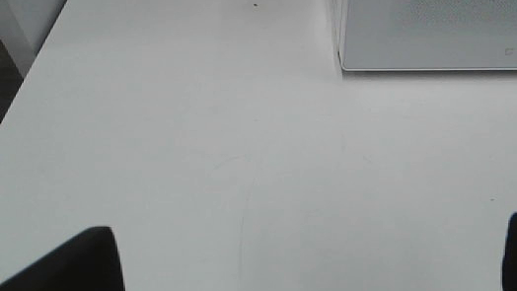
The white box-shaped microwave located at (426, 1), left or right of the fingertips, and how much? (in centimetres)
Probably 11.4 cm to the right.

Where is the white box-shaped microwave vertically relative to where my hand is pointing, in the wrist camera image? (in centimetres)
Roughly 3.7 cm up.

